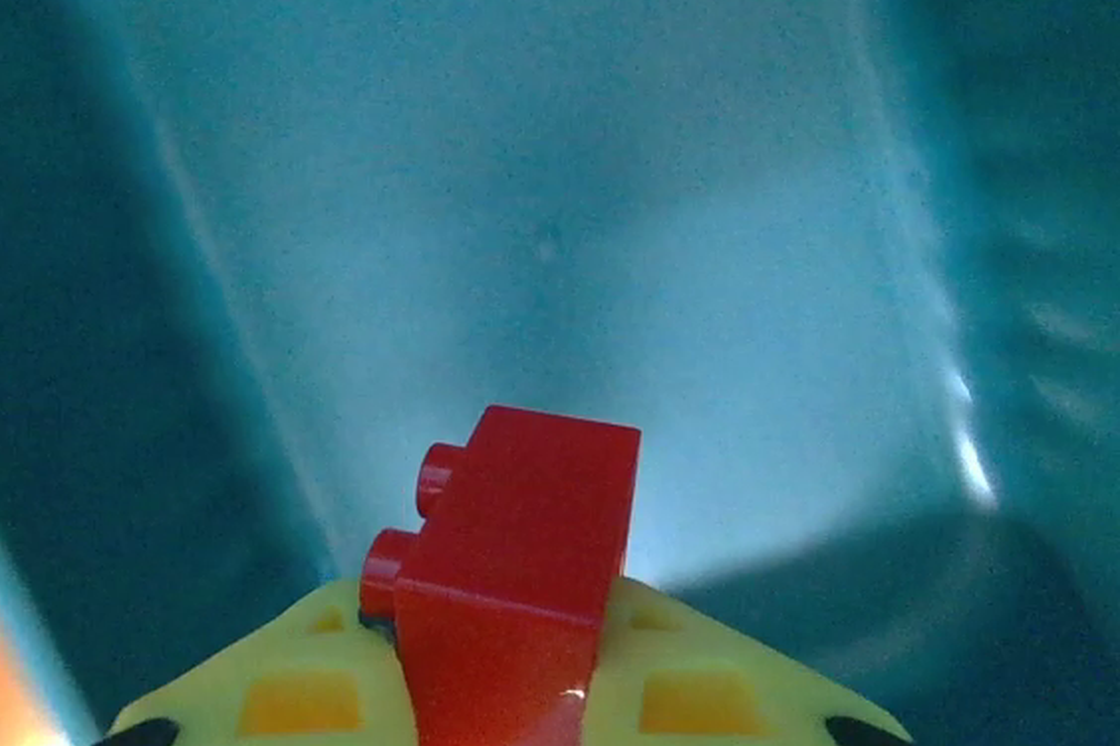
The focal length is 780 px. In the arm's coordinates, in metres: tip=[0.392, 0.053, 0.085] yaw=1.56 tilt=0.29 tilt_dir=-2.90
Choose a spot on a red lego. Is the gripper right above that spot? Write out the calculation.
Red lego: pixel (495, 594)
Where the gripper would land: (499, 631)
Gap right in the image ≈ 0.001 m
Gap up in the image ≈ 0.016 m
Image right, in the arm's axes = (cos(yaw), sin(yaw)) = (cos(1.56), sin(1.56)) = (0.011, 1.000)
Image up, in the arm's axes = (-sin(yaw), cos(yaw)) = (-1.000, 0.011)
Move = gap right * image right + gap up * image up = 0.001 * (0.011, 1.000) + 0.016 * (-1.000, 0.011) = (-0.016, 0.001) m
Target = tip + move = (0.392, 0.053) + (-0.016, 0.001) = (0.376, 0.054) m
Length of the move = sqrt((-0.016)^2 + 0.001^2) = 0.016 m
Lined up (within 0.02 m)? 0.016 < 0.02, so yes
